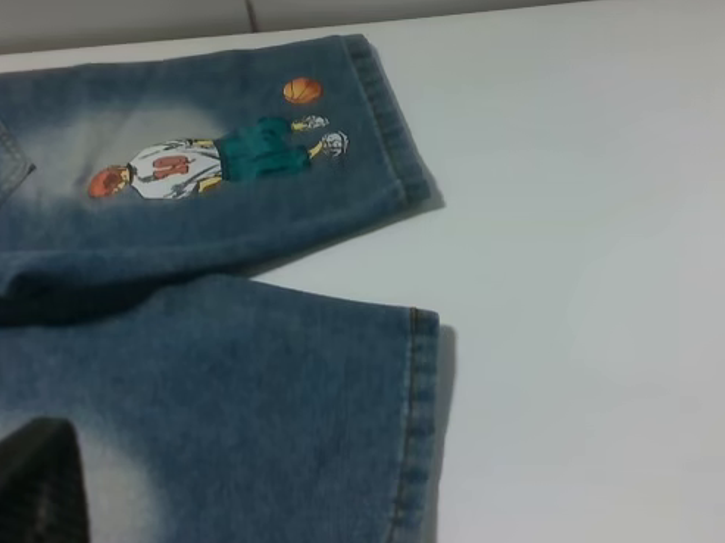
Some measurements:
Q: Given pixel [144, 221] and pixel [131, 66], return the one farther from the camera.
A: pixel [131, 66]
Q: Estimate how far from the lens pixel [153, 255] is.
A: around 0.511 metres
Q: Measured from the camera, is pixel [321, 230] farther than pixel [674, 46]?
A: no
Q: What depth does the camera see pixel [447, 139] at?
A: around 0.580 metres
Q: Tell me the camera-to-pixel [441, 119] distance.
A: around 0.594 metres
